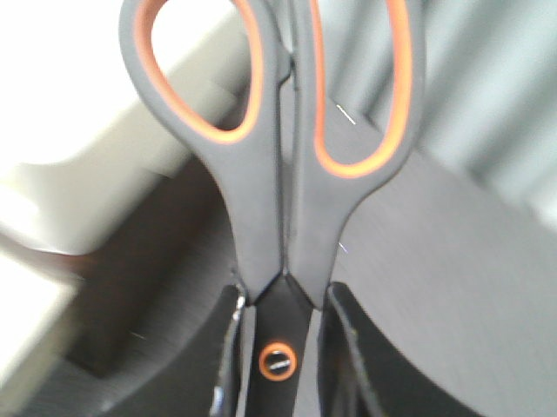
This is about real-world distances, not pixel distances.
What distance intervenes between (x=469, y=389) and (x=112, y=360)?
0.367m

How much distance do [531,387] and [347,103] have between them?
437mm

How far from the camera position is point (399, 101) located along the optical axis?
0.369 ft

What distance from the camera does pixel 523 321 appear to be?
53.6cm

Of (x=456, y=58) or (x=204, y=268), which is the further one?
(x=456, y=58)

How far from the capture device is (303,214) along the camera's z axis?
4.34 inches

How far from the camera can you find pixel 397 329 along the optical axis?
48.4cm

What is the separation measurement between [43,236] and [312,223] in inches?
6.77

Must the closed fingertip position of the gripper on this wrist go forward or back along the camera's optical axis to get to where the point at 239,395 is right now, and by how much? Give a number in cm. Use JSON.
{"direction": "back", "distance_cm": 2.1}

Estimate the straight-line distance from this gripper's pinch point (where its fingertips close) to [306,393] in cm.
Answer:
34.3

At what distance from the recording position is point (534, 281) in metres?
0.579

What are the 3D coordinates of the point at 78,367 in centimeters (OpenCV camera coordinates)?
(-17.8, 14.8, 37.6)

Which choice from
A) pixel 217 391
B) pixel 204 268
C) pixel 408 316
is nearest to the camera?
pixel 217 391

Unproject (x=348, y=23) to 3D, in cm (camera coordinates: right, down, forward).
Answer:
(8.6, -22.8, 55.4)

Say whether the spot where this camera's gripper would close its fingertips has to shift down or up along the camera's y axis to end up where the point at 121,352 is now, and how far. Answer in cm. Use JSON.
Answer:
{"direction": "down", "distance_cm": 10.0}

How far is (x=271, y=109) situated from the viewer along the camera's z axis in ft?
0.350

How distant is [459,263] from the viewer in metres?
0.562

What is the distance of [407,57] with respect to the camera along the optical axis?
11.1cm

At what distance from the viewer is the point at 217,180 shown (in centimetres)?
11.1

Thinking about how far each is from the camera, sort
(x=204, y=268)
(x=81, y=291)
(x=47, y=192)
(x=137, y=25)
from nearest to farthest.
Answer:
(x=137, y=25) → (x=47, y=192) → (x=81, y=291) → (x=204, y=268)

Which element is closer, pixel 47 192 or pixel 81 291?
pixel 47 192

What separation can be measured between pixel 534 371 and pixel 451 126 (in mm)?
334

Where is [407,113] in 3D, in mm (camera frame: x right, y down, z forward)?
(33, -22, 111)

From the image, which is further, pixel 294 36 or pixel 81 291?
pixel 81 291

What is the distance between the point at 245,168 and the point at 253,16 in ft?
0.122

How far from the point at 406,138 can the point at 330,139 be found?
52.7 centimetres

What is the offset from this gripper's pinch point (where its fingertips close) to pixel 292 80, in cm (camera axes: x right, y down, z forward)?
(0.2, -6.5, 0.3)
